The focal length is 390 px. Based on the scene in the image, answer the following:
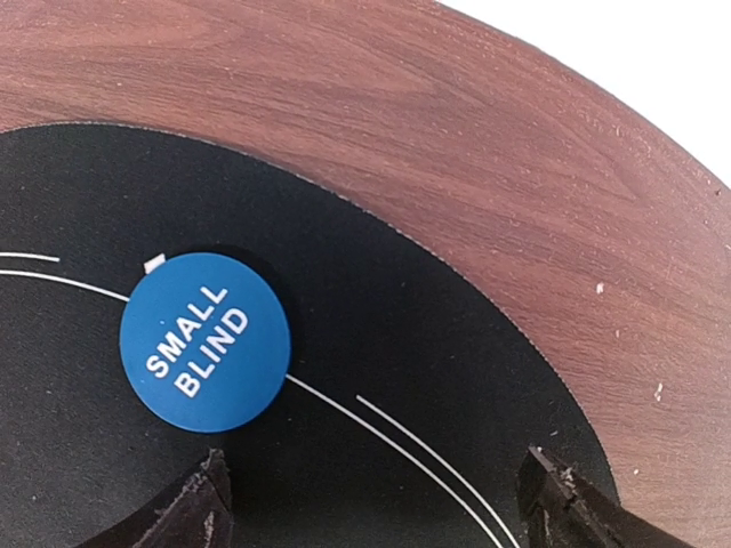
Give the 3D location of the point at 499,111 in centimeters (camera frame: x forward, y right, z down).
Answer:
(13.1, 4.8, -6.0)

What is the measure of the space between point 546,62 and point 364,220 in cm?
11.5

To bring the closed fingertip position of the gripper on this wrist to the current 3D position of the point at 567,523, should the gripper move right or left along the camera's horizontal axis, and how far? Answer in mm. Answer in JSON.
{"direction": "right", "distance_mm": 42}

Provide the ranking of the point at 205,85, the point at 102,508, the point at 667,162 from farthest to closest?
the point at 667,162, the point at 205,85, the point at 102,508

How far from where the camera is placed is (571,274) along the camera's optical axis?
0.13 meters

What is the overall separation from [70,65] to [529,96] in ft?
0.60

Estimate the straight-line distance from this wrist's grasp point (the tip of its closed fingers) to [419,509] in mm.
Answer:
25

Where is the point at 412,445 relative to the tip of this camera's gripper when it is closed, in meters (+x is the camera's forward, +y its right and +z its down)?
(0.013, 0.010, -0.004)

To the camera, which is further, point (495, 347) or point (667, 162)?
point (667, 162)

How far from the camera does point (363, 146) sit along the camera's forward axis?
118 millimetres

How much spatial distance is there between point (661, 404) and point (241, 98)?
0.20 meters

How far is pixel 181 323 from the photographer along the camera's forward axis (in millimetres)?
95

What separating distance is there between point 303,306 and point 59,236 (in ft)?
0.27

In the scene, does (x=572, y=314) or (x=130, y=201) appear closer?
(x=130, y=201)

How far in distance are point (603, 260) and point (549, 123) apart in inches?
2.28

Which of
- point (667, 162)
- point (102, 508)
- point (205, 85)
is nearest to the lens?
point (102, 508)

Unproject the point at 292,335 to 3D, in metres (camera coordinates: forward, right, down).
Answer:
(0.103, -0.021, 0.017)

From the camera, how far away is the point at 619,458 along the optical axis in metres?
0.12

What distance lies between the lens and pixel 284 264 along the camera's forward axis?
0.11 meters

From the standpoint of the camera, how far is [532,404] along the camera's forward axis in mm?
114

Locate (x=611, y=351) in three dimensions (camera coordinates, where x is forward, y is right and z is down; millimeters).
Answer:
(126, 91, 30)

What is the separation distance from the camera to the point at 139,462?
0.292 feet

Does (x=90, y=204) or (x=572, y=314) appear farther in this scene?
(x=572, y=314)

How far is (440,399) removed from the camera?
109 mm

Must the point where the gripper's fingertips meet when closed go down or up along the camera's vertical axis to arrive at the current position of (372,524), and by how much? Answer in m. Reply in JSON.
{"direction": "down", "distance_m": 0.021}

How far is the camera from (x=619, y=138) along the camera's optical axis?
14.4 cm
